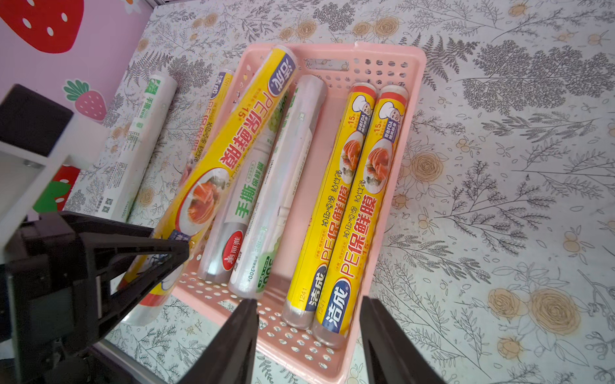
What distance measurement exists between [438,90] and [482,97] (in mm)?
54

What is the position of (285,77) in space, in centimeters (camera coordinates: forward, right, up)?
(26.8, -2.7, 13.1)

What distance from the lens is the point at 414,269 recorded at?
0.895 ft

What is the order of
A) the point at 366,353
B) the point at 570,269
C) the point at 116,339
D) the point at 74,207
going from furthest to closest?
the point at 74,207, the point at 116,339, the point at 570,269, the point at 366,353

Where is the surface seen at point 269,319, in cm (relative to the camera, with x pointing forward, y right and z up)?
(26.5, -4.6, -14.1)

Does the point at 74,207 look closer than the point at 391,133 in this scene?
No

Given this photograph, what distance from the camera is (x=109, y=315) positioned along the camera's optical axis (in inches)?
5.95

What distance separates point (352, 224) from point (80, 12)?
75.3cm

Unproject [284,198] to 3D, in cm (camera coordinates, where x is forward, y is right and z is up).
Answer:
(31.3, -3.2, -0.8)

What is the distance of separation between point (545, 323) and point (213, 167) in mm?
365

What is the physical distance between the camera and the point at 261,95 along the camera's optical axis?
250 millimetres

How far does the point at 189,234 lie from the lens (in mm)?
210

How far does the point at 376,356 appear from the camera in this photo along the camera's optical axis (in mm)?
87

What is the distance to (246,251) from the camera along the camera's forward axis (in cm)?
29.5

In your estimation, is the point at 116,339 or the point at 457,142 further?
the point at 116,339

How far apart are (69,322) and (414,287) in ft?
0.998

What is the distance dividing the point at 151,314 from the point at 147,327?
21.9 centimetres

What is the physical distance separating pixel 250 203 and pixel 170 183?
0.692ft

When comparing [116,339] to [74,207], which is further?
[74,207]

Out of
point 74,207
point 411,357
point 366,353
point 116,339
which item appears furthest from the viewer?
point 74,207

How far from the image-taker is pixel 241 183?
327 millimetres

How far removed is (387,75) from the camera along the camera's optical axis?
290 mm

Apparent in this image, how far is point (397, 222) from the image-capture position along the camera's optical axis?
291 millimetres
